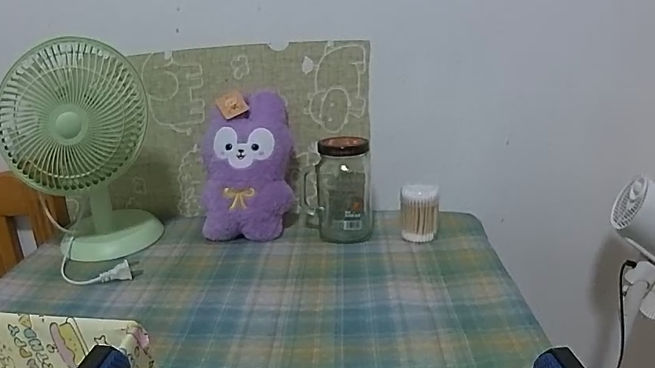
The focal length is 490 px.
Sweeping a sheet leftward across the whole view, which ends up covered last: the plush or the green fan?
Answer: The green fan.
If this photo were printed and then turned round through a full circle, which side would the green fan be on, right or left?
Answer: Left.
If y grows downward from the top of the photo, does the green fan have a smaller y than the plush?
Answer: Yes.
